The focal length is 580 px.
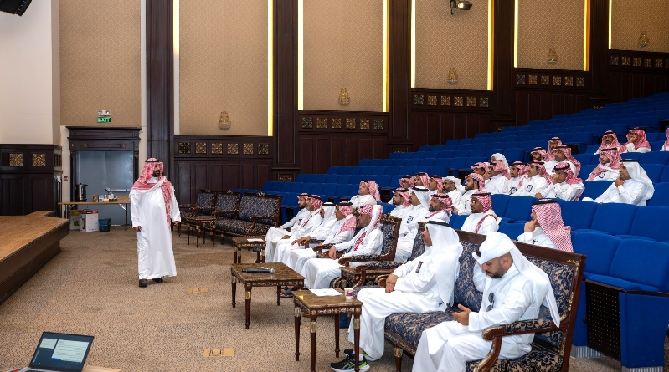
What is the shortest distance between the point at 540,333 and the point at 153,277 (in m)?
4.28

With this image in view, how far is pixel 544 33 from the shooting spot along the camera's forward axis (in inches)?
546

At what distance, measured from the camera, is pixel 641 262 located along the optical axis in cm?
342

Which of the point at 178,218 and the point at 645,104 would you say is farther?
the point at 645,104

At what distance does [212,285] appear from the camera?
6.04 meters

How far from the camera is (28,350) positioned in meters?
3.83

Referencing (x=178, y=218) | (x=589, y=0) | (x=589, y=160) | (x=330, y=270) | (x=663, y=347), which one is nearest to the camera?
(x=663, y=347)

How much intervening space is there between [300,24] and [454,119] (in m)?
4.16

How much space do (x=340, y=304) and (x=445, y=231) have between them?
2.65 feet

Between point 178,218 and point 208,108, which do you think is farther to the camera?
point 208,108

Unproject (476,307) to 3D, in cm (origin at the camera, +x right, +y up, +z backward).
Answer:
(82, -71, -339)

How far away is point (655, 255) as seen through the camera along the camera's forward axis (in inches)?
131

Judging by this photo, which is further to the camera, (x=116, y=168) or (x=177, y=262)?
(x=116, y=168)

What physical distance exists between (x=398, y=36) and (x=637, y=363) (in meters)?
10.7

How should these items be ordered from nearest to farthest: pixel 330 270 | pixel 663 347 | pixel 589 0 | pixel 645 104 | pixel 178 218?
pixel 663 347, pixel 330 270, pixel 178 218, pixel 645 104, pixel 589 0

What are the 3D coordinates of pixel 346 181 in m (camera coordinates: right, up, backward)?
(0.21, 0.08, -10.58)

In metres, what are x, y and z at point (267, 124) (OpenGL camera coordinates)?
(-1.46, 1.35, -12.67)

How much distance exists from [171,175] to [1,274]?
24.7 feet

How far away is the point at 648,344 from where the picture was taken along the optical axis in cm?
324

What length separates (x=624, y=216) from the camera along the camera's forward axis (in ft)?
15.4

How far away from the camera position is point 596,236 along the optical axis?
3840 millimetres

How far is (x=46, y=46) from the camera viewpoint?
11000 mm

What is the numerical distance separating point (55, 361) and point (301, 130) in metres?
10.5
